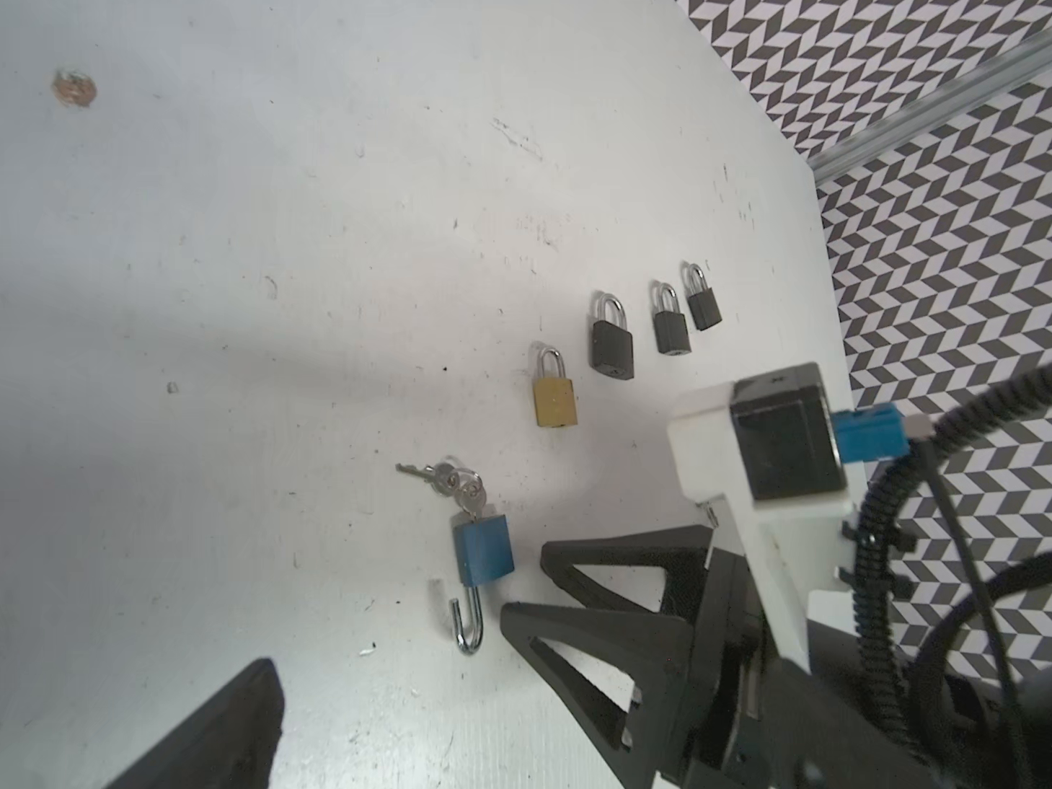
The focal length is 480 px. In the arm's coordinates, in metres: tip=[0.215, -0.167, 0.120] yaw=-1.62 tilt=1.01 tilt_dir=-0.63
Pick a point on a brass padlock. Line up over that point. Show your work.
Brass padlock: at (557, 414)
Where the gripper would land: (314, 643)
Gap right in the image: about 0.116 m
Gap up in the image: about 0.100 m
Image right, in the arm's axes = (cos(yaw), sin(yaw)) = (cos(-1.62), sin(-1.62)) = (-0.049, -0.999)
Image up, in the arm's axes = (-sin(yaw), cos(yaw)) = (0.999, -0.049)
Move = gap right * image right + gap up * image up = 0.116 * (-0.049, -0.999) + 0.100 * (0.999, -0.049) = (0.094, -0.121) m
New position = tip + move = (0.215, -0.167) + (0.094, -0.121) = (0.309, -0.288) m
Length of the move = sqrt(0.094^2 + (-0.121)^2) = 0.153 m
Lined up before the move (within 0.02 m)? 0.153 >= 0.02, so no
